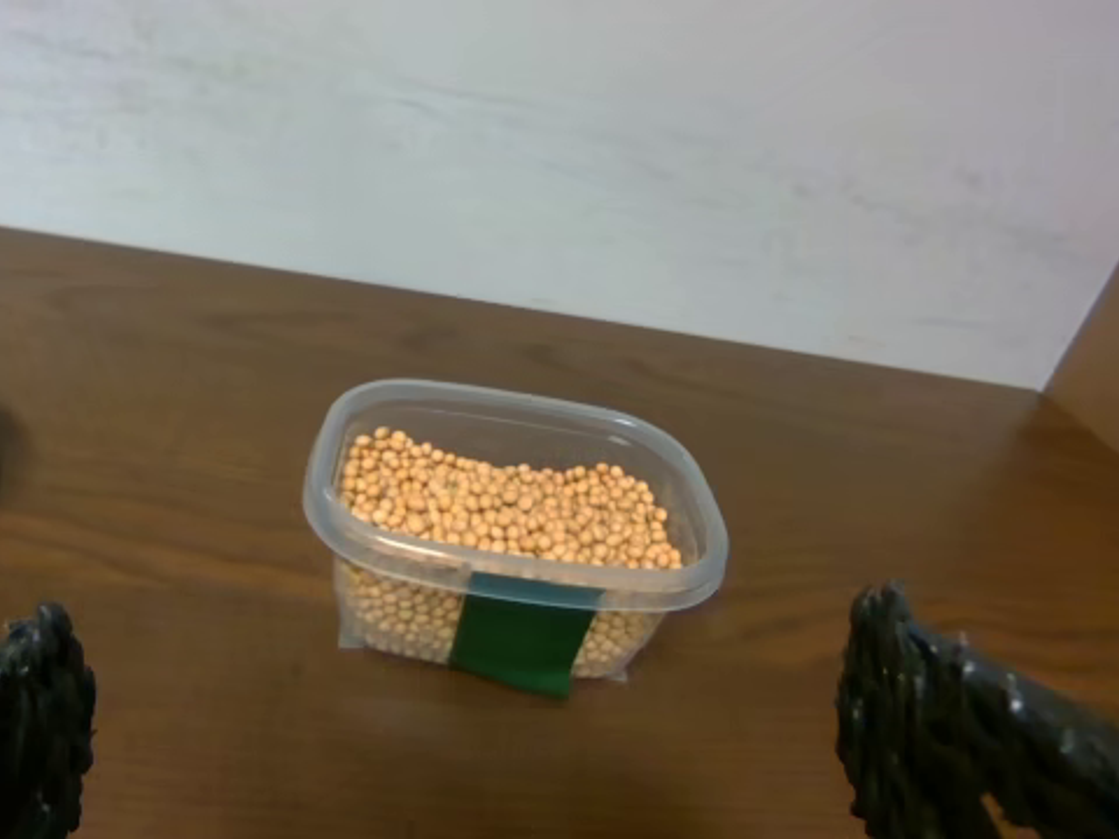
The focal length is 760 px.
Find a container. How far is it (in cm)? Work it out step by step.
Location: (413, 574)
Endpoints: (304, 506), (725, 558)
Size in the image = √((725 − 304)² + (558 − 506)²) = 424 px
Actual size ≈ 15.3 cm
Distance = focal length × actual size ÷ size in the image = 760 × 15.3 ÷ 424 = 27.4 cm
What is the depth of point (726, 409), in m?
0.533
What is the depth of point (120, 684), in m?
0.273
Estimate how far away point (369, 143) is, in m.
0.562
